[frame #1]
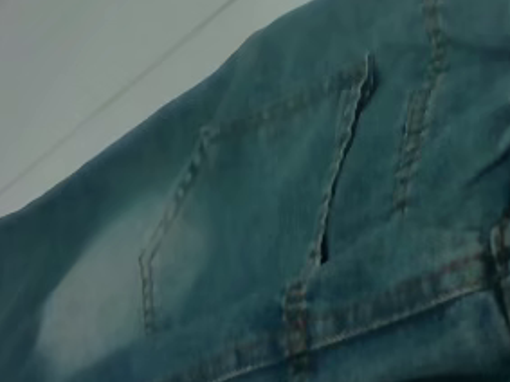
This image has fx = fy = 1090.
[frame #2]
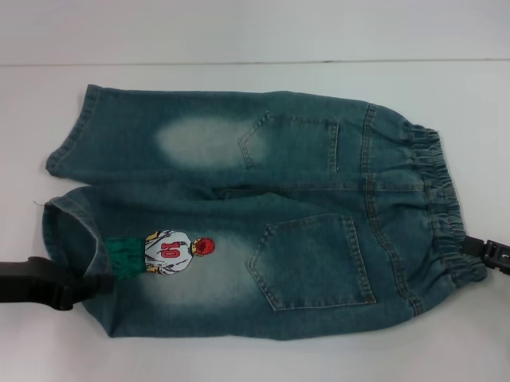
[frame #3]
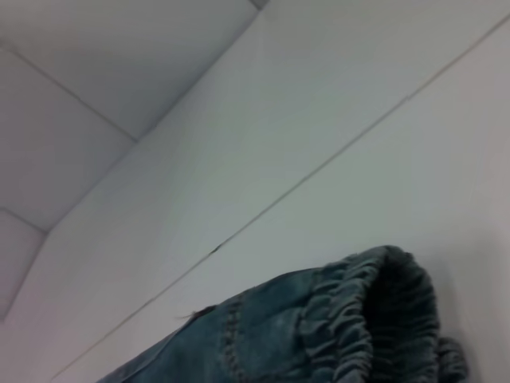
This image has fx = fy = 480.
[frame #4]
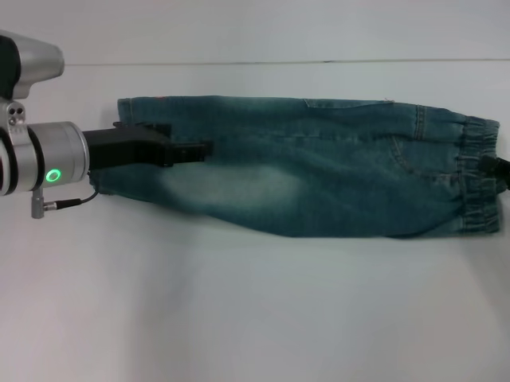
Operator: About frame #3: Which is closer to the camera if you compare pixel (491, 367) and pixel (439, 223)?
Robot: pixel (491, 367)
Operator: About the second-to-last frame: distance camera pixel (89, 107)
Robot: 93.5 centimetres
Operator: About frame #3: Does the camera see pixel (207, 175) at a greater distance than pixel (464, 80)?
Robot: yes
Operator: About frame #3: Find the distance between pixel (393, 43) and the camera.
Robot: 42.6 centimetres
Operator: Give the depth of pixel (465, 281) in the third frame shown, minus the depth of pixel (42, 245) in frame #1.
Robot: -38.8 centimetres
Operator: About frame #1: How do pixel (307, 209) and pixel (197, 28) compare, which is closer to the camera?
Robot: pixel (307, 209)
